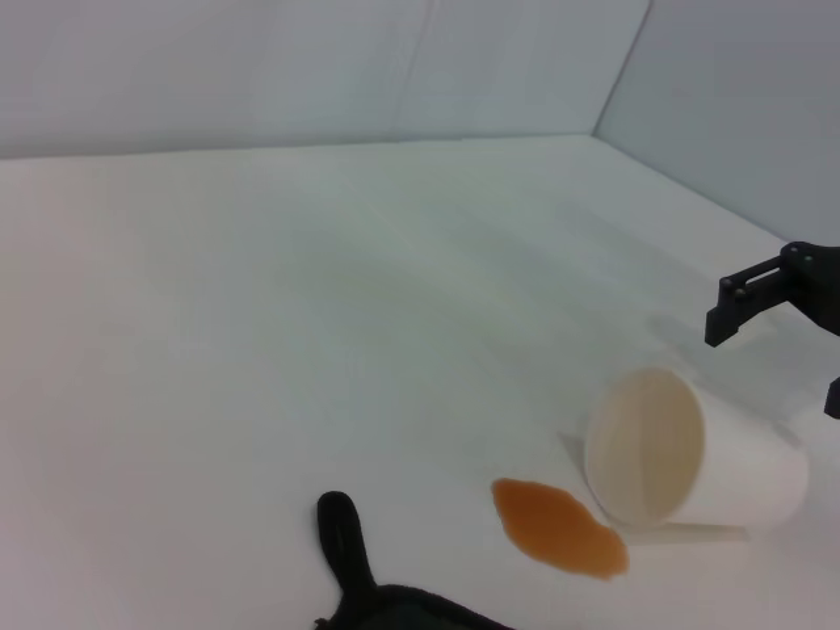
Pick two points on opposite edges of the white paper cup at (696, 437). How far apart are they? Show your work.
Real size: about 6.0 cm
Edges: (696, 522), (697, 385)
Size in the image = sqrt((697 - 696)^2 + (522 - 385)^2) = 137 px
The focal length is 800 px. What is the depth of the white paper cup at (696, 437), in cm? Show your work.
Depth = focal length * real size / size in the image = 800 * 6.0 / 137 = 35.0 cm
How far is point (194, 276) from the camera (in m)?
0.409
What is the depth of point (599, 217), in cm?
72.0
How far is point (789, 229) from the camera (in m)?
0.845
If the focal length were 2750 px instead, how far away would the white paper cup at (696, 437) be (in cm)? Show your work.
Depth = focal length * real size / size in the image = 2750 * 6.0 / 137 = 120.4 cm
